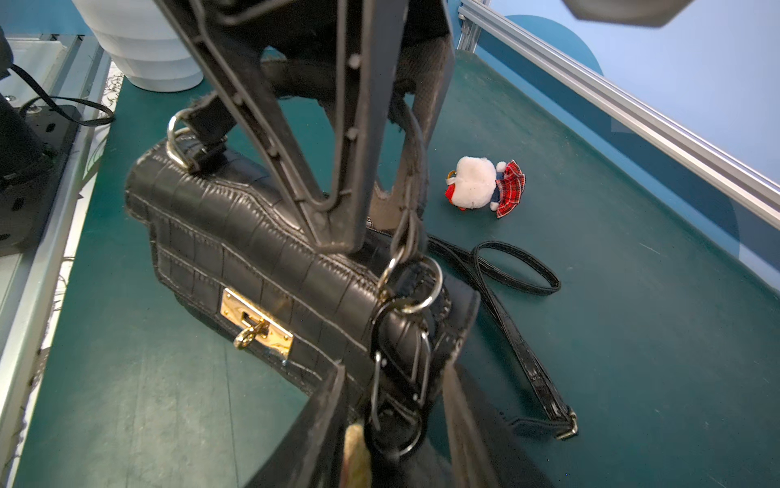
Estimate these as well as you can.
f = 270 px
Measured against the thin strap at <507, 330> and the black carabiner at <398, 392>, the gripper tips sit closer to the black carabiner.
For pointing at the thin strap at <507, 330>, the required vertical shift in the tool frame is down.
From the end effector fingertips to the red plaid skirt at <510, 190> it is 28.8 centimetres.
